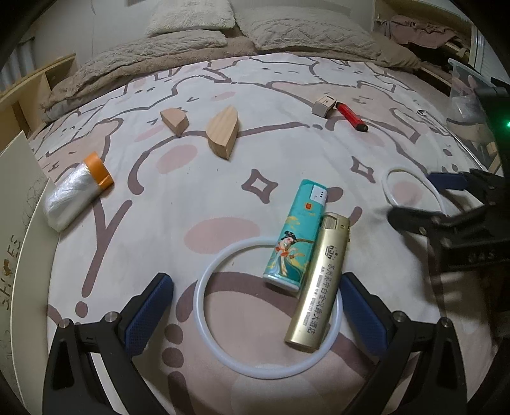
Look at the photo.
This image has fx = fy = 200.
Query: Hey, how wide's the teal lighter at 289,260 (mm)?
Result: 20mm
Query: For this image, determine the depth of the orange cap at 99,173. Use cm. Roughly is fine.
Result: 14cm
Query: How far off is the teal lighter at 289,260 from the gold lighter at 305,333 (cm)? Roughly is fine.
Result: 4cm
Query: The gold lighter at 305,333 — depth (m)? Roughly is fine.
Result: 0.08m
